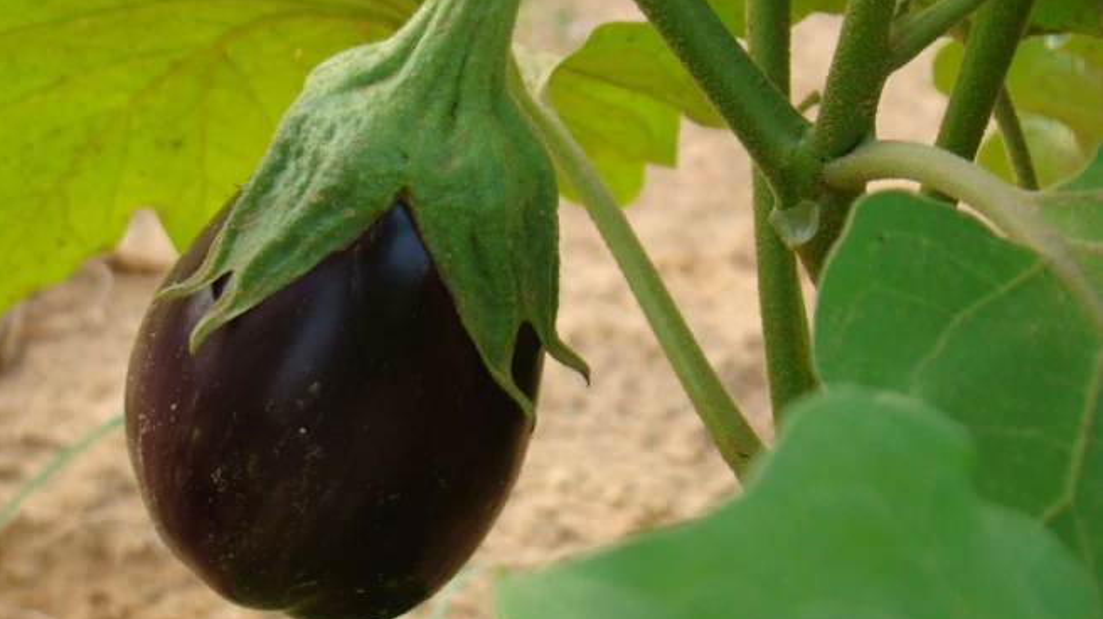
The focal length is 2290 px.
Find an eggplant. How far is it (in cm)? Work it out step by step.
Position in the image: (325, 433)
Edges: (133, 460), (534, 399)
Size in the image = √((534 − 133)² + (460 − 399)²) = 406 px
True size ≈ 7.6 cm
Depth = focal length × true size / size in the image = 2290 × 7.6 / 406 = 42.9 cm
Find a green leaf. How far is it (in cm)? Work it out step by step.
Position in the image: (625, 103)
Edges: (605, 24), (639, 192)
Size in the image = √((639 − 605)² + (192 − 24)²) = 171 px
True size ≈ 4.7 cm
Depth = focal length × true size / size in the image = 2290 × 4.7 / 171 = 62.9 cm
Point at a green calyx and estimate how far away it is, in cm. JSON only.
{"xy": [428, 143], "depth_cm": 43.2}
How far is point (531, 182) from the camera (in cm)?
44.3
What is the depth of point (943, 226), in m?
0.383
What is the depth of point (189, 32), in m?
0.577
